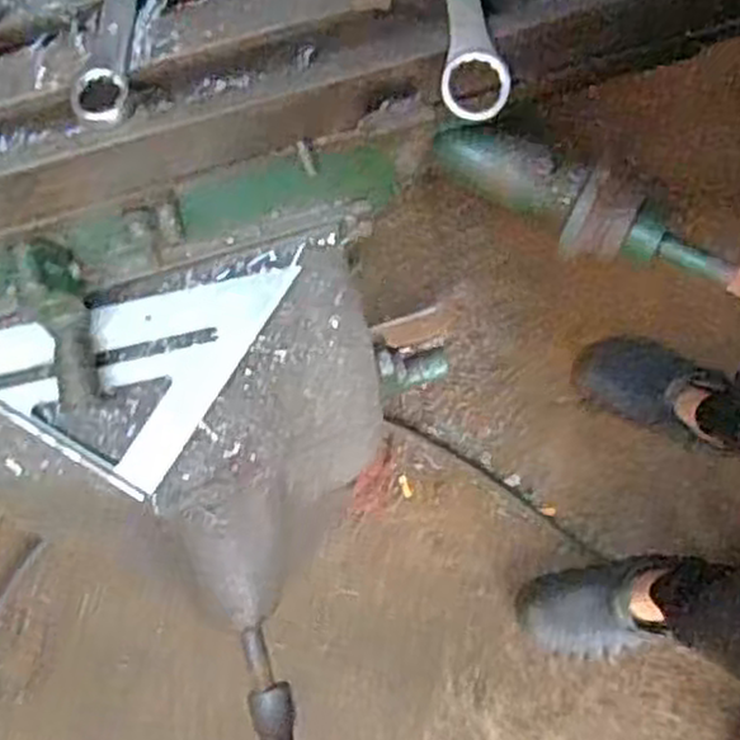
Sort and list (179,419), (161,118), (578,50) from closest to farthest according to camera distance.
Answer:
(161,118) < (578,50) < (179,419)

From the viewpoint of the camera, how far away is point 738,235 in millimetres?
1346

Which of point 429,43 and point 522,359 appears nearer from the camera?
point 429,43

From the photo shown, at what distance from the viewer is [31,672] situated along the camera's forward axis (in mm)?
1420

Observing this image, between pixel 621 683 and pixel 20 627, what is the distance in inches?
36.37

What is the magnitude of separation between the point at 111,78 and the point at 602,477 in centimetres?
107.1

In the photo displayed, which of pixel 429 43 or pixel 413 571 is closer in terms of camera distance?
pixel 429 43

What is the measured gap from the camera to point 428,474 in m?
1.351

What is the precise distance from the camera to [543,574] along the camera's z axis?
1.352m

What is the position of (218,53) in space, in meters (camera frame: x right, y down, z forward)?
(-0.075, -0.158, 0.458)

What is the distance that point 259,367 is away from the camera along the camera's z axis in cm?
59.3

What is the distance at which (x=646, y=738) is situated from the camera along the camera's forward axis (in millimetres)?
1280

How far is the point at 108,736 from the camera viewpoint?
4.597 feet

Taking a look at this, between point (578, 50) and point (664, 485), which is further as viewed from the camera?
point (664, 485)

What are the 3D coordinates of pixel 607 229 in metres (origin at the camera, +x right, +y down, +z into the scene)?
(0.142, -0.084, 0.535)

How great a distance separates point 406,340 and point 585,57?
836 millimetres

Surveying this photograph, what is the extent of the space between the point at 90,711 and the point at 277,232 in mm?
1090

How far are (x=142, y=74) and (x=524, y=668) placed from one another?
1.110 m

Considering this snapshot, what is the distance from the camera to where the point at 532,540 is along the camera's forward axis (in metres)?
1.352

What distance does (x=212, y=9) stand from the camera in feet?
1.520

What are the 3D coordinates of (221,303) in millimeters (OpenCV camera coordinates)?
(-96, -43, 593)

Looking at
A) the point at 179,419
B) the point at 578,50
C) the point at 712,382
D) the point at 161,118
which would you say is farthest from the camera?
the point at 712,382

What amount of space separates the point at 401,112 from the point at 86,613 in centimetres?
115.8
